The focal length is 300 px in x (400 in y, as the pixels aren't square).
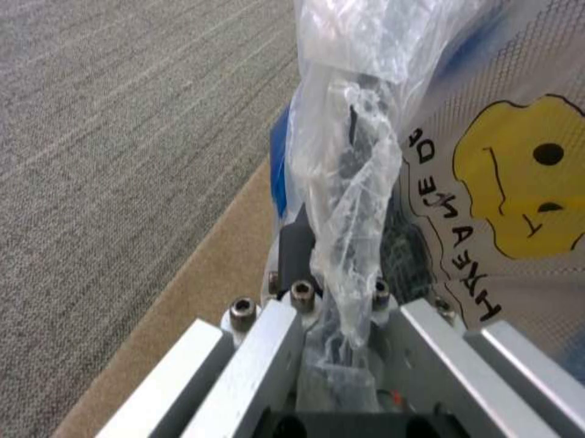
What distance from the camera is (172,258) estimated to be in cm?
44.6

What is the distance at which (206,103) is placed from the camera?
0.61m

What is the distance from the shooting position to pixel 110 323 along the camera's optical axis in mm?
381

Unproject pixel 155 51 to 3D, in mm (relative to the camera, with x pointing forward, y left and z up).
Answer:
(643, 301, 280)

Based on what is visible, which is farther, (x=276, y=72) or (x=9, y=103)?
(x=276, y=72)

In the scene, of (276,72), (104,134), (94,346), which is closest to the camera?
(94,346)

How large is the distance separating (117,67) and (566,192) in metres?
0.69

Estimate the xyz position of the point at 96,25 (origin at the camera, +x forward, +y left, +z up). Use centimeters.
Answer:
(62.3, 42.0, 31.5)

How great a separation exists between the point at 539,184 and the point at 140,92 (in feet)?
2.04

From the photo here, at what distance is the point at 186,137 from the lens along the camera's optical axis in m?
0.56

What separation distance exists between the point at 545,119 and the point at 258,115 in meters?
0.54

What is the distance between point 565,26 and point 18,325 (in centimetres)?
53.8

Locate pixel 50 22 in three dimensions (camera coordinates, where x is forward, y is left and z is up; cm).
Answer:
(58.6, 48.8, 30.0)

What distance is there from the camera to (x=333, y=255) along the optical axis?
102 mm

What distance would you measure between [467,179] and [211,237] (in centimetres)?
36.8

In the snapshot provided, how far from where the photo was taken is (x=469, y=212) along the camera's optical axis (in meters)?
0.22

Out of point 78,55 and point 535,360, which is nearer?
point 535,360

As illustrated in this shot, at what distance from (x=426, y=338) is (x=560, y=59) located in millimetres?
162

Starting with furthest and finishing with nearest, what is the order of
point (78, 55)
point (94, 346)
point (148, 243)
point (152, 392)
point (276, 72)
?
1. point (276, 72)
2. point (78, 55)
3. point (148, 243)
4. point (94, 346)
5. point (152, 392)

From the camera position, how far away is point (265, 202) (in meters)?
0.53

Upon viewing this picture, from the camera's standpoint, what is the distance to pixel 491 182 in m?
0.20

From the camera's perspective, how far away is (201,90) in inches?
24.74

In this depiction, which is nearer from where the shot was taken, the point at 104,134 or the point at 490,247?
the point at 490,247
